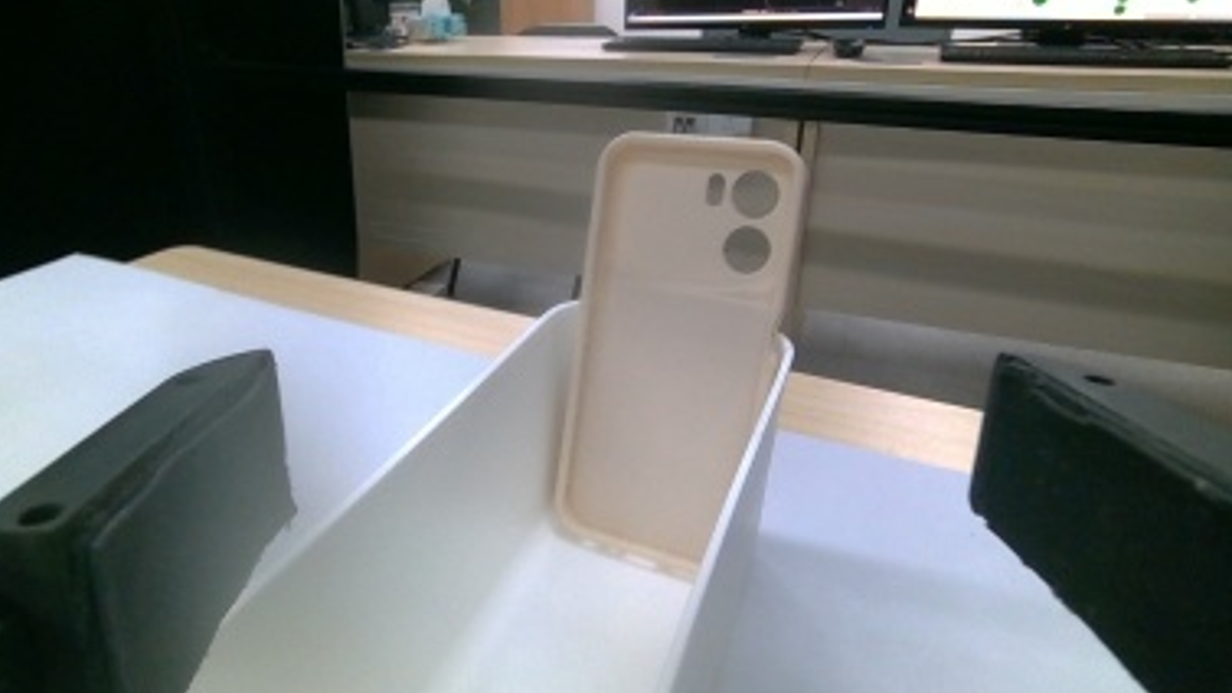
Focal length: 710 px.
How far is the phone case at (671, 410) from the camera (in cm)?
28.6
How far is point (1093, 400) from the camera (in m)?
0.07
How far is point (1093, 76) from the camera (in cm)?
108.5
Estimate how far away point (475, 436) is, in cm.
24.0
